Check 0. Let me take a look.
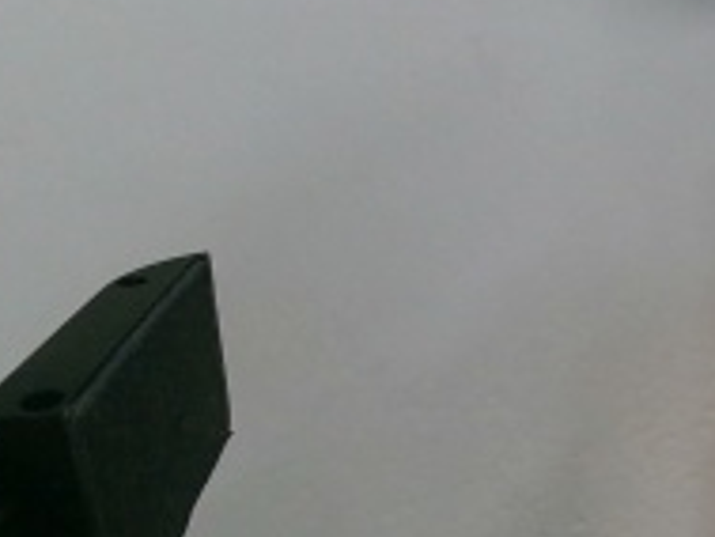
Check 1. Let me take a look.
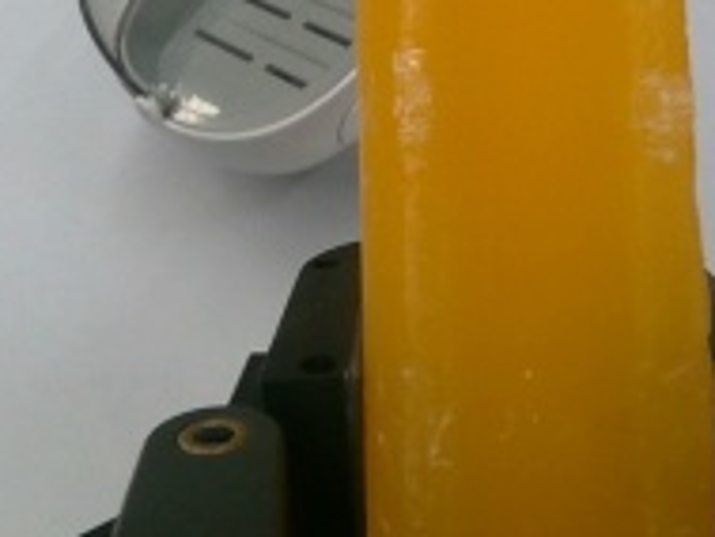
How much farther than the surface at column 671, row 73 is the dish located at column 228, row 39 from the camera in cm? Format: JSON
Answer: {"result_cm": 16}
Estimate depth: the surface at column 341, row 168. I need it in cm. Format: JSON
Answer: {"result_cm": 26}
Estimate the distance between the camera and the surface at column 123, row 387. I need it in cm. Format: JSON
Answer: {"result_cm": 25}
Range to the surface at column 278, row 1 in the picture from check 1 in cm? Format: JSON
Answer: {"result_cm": 25}
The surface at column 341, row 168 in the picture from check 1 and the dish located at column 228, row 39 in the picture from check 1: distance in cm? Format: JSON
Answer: {"result_cm": 5}
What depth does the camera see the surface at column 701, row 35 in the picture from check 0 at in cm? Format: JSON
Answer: {"result_cm": 24}
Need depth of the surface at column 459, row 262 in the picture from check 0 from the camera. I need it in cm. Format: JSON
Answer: {"result_cm": 21}
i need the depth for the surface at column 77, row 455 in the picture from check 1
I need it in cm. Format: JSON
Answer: {"result_cm": 24}
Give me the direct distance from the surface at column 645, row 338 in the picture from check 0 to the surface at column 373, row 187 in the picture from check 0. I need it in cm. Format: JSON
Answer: {"result_cm": 8}
